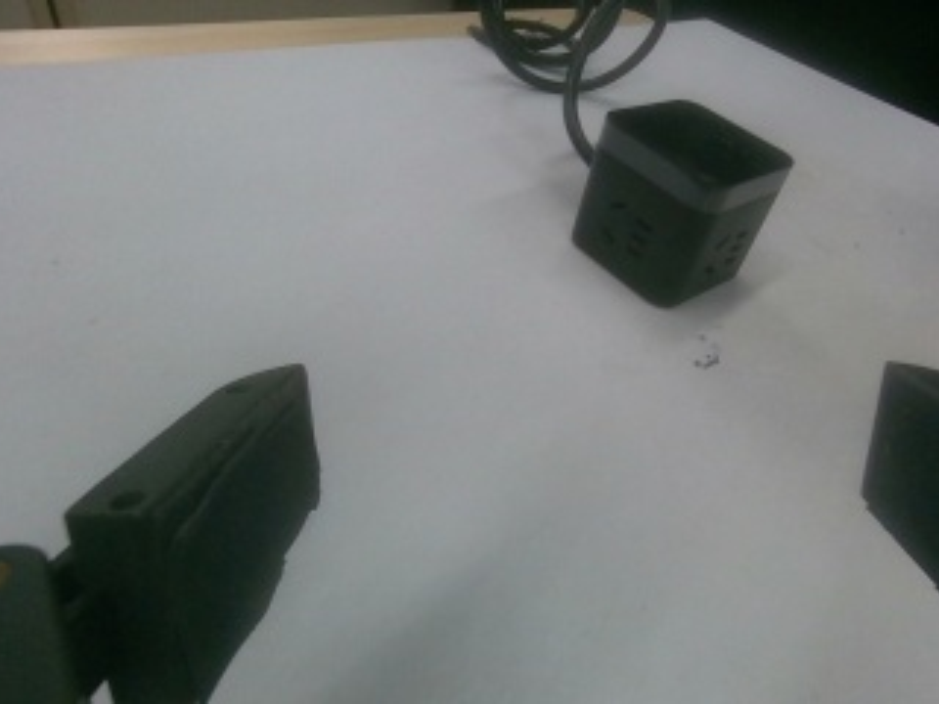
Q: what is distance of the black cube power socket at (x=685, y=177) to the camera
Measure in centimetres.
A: That's 22.1 centimetres.
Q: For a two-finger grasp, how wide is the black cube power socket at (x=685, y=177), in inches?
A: Maybe 2.8 inches.
